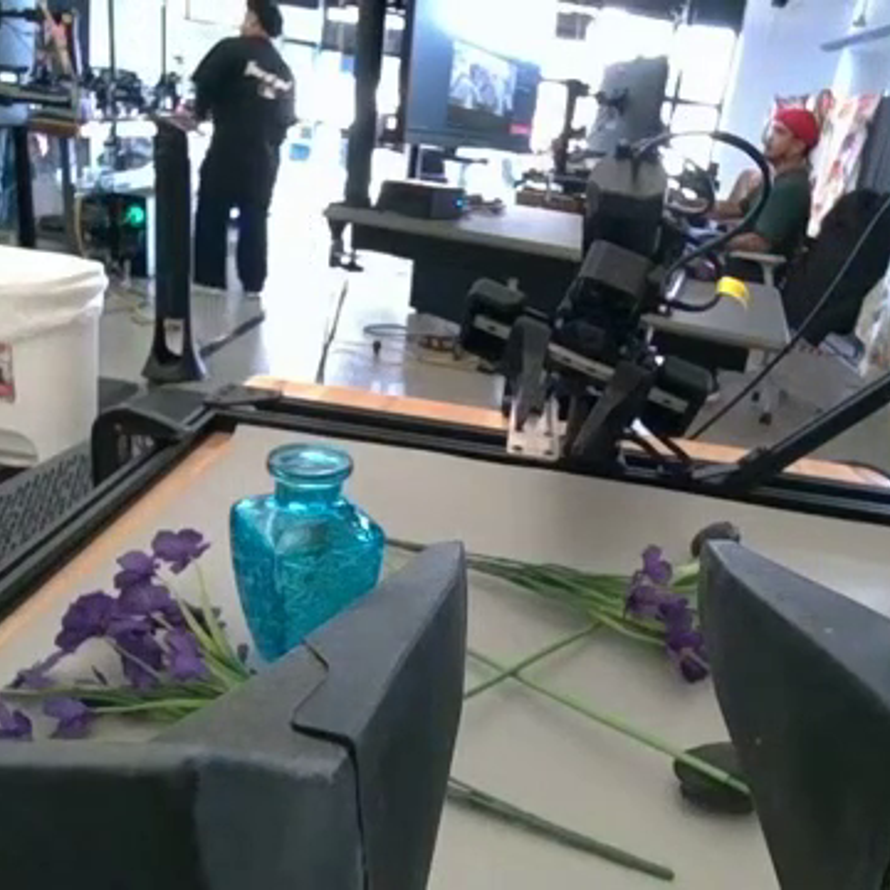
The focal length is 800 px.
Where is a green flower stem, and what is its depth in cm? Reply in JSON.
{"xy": [636, 733], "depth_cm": 44.9}
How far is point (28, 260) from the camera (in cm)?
227.4
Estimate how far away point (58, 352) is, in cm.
224.2
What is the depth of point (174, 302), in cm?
322.3
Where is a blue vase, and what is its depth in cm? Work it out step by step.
Location: (305, 540)
Edge pixels: (236, 572), (364, 514)
Size in the image = sqrt((364 - 236)**2 + (572 - 514)**2) = 141 px
True size ~ 7.8 cm
Distance = focal length * true size / size in the image = 800 * 7.8 / 141 = 44.3 cm
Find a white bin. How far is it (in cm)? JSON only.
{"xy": [8, 300], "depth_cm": 210.7}
